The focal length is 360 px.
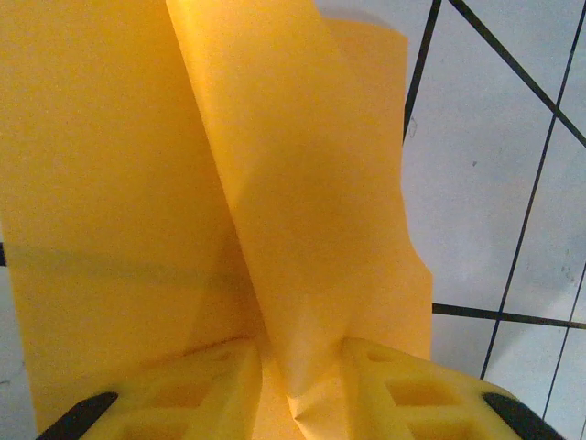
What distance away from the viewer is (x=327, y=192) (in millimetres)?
95

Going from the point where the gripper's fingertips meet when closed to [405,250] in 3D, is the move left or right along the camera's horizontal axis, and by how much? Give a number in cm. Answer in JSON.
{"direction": "right", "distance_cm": 3.6}

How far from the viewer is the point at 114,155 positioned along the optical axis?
68mm

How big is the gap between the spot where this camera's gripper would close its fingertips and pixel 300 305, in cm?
1.3

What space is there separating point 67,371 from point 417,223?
0.346 ft

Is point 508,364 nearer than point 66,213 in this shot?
No

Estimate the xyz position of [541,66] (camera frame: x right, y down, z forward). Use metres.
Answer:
(0.108, -0.067, 0.154)

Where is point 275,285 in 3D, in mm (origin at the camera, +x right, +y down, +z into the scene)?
(-4, 16, 90)

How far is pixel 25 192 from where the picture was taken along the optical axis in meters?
0.06

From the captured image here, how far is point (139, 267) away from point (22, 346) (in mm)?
24

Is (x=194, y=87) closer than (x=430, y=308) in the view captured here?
Yes

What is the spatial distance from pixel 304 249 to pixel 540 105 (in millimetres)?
139

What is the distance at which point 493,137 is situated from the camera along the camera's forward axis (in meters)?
0.14

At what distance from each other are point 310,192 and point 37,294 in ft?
0.20

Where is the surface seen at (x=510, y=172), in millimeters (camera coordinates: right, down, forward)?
(93, -21, 153)

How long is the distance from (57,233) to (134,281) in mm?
17

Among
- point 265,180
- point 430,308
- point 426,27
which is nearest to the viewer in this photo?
point 265,180

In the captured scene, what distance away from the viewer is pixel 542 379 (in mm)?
216

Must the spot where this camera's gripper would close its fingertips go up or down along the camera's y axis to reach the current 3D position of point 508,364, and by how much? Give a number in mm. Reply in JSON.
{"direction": "down", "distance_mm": 39}

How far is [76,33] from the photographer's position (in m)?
0.06

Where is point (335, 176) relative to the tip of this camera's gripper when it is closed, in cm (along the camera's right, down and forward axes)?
(1.0, -4.6, 0.2)

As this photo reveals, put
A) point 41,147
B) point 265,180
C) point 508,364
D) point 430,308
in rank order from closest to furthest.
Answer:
point 41,147 < point 265,180 < point 430,308 < point 508,364

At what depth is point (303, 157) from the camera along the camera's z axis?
89mm

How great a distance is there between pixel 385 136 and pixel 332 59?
0.089ft

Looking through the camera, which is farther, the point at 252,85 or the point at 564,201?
the point at 564,201

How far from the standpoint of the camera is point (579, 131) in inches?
7.37

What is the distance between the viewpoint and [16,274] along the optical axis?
0.204 ft
